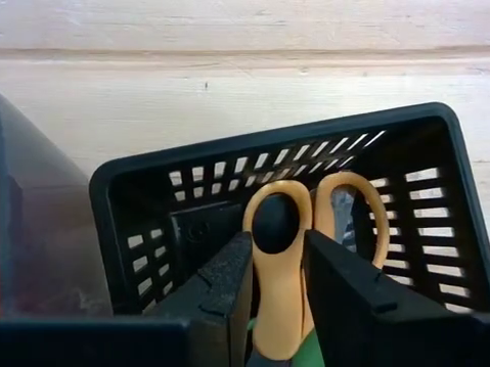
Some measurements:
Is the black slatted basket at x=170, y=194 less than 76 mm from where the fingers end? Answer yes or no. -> Yes
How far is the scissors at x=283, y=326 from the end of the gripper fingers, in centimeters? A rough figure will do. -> 3 cm
